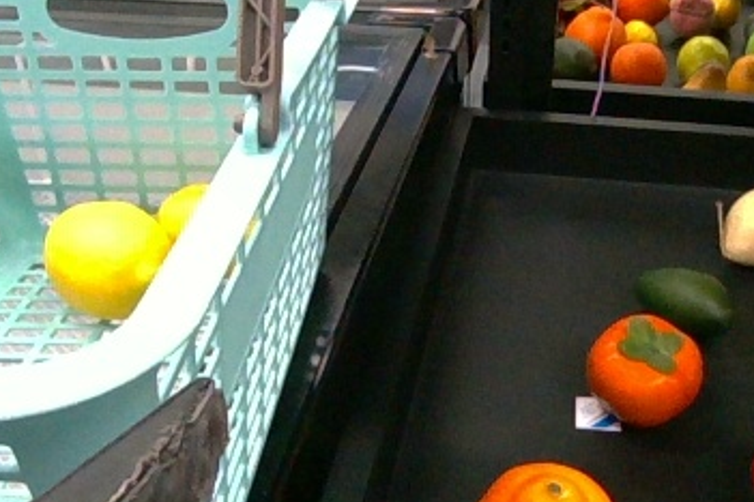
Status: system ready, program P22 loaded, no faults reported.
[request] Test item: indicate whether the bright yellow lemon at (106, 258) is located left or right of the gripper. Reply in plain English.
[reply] It's left for the bright yellow lemon at (106, 258).
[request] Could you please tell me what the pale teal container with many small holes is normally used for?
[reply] It is normally used for carrying items while shopping.
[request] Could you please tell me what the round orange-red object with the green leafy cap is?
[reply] A persimmon
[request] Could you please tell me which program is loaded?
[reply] The loaded program is P22.
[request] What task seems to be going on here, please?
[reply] Fruit seems to be being moved between the dark bin and the basket.
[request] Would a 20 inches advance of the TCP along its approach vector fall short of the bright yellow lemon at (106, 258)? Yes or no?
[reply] No
